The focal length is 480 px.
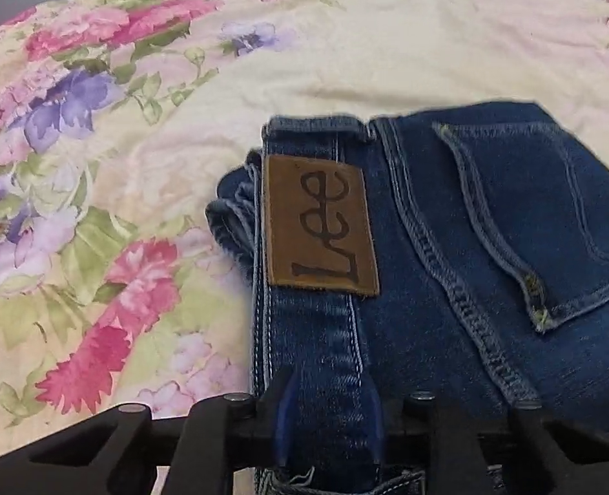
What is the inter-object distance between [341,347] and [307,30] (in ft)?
1.23

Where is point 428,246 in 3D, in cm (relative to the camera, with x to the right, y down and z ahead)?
(6.0, -0.1, 22.9)

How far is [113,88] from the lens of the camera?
38.5 centimetres

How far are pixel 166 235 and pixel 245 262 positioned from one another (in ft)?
0.20

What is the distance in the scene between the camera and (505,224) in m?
0.24

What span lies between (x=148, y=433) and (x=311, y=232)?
0.14m

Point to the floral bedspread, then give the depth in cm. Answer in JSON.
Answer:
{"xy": [35, 217], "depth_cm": 29.7}

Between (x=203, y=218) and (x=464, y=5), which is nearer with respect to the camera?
(x=203, y=218)

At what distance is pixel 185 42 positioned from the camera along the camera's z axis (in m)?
0.44

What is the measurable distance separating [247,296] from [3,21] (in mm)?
2166

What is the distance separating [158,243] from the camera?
0.27 metres

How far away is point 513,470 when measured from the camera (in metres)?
0.09

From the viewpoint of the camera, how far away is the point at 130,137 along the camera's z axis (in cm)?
34.1

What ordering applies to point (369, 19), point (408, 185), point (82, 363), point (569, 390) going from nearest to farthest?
point (569, 390), point (82, 363), point (408, 185), point (369, 19)

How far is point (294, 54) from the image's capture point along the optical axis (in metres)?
0.42

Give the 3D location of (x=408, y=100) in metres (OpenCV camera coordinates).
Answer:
(0.081, -0.117, 0.364)

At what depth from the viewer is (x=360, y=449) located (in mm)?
153

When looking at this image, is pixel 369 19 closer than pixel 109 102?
No
